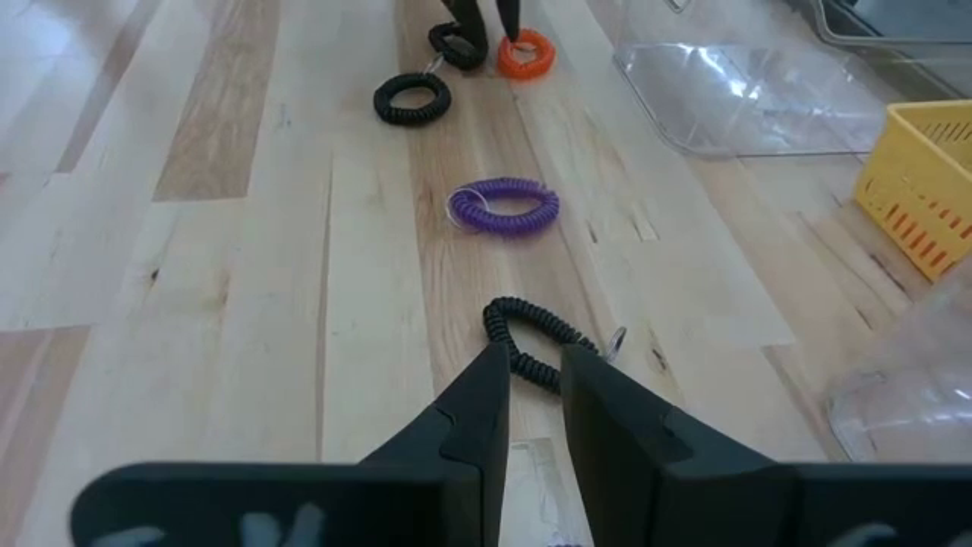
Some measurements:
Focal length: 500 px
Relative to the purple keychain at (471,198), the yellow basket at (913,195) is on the right in the image.
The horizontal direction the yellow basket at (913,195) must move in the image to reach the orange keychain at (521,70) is left.
